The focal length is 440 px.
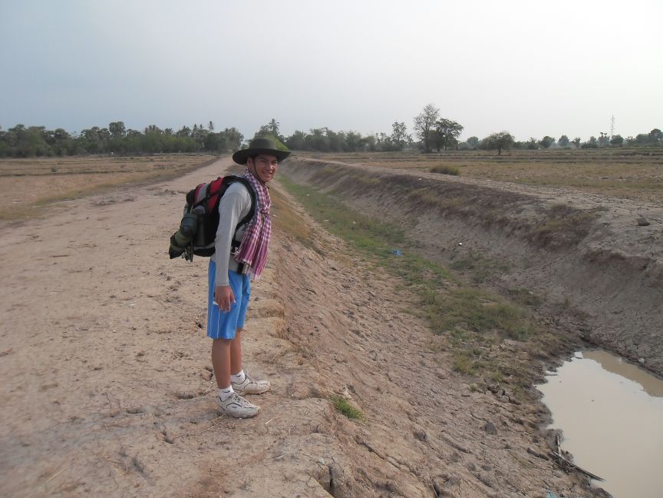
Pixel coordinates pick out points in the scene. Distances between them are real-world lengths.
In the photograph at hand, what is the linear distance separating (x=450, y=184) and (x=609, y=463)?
14.8 m

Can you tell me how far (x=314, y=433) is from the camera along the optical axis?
3277 millimetres

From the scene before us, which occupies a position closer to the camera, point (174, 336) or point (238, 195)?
point (238, 195)

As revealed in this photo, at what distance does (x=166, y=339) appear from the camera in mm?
4836

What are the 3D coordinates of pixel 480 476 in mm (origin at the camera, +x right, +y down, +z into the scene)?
(1436, 2182, 4195)

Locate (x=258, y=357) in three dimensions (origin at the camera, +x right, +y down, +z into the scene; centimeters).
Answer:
(-77, 113, 455)

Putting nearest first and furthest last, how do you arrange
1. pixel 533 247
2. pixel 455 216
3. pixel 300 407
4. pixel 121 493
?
pixel 121 493 → pixel 300 407 → pixel 533 247 → pixel 455 216

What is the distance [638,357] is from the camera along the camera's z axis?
271 inches

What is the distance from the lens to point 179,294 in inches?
244

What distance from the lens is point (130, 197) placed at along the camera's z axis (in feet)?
59.5

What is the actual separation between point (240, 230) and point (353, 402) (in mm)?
2303

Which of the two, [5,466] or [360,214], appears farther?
[360,214]

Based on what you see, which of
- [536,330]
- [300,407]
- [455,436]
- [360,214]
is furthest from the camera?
[360,214]

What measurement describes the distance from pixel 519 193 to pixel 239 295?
1334cm

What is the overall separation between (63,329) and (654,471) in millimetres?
6645

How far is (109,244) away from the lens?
9367 millimetres

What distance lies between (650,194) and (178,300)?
1653 cm

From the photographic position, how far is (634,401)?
595cm

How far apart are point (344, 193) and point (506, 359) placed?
21.2 metres

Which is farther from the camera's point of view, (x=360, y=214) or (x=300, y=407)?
(x=360, y=214)

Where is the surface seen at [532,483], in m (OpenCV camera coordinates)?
(1.98, 2.29, 4.28)

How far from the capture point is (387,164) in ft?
154

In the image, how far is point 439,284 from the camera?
10.6 m
